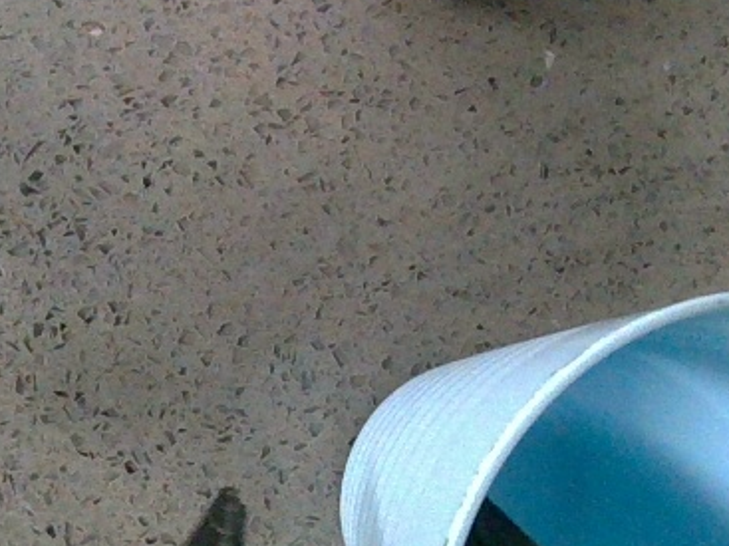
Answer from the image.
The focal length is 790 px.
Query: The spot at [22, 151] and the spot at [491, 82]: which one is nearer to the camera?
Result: The spot at [22, 151].
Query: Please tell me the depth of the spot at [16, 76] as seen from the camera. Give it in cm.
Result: About 14.9 centimeters from the camera.
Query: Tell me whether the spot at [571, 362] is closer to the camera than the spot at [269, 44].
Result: Yes.
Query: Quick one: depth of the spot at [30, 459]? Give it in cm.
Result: 14.1 centimeters.
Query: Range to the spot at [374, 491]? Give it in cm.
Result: The spot at [374, 491] sits about 11.5 centimeters away.
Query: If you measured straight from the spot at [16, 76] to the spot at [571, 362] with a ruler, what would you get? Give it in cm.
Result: Close to 12.1 centimeters.
